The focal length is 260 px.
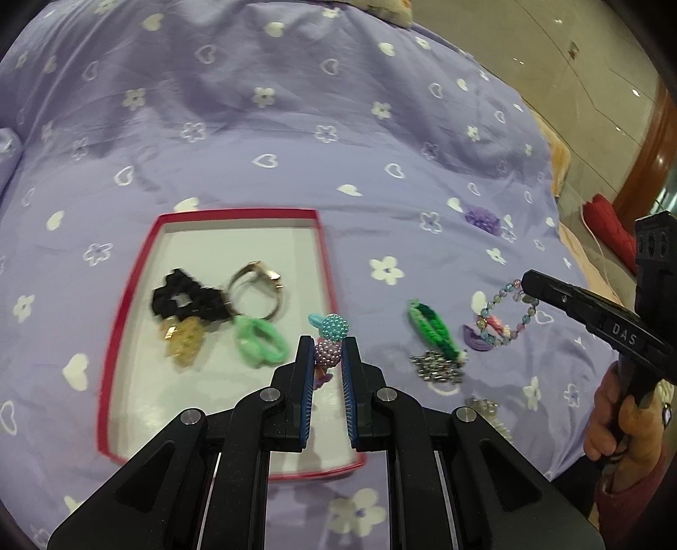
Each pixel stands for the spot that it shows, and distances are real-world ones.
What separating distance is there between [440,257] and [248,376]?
11.76 inches

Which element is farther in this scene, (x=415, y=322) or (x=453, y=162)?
(x=453, y=162)

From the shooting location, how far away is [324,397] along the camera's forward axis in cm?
20.4

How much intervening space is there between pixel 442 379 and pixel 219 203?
0.353 metres

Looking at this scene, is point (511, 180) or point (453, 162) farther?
point (511, 180)

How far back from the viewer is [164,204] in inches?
12.18

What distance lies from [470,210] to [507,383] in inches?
13.32

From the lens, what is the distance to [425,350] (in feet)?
0.841

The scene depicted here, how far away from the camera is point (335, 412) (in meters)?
0.197

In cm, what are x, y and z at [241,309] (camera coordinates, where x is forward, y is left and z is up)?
(24.9, 8.4, -3.1)

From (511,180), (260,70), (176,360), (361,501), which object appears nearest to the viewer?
(361,501)

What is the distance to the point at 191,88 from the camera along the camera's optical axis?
0.311 m

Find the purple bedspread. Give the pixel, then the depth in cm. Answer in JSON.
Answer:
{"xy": [296, 127], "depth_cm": 42.2}

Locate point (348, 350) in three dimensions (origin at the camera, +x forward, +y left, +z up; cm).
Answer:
(10.7, -0.9, -3.0)

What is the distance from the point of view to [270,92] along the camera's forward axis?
0.378m

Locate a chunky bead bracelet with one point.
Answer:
(334, 328)

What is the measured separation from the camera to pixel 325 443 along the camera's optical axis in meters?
0.179

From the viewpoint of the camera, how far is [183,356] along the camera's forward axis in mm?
191

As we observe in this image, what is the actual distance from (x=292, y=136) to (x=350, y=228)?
0.735 ft
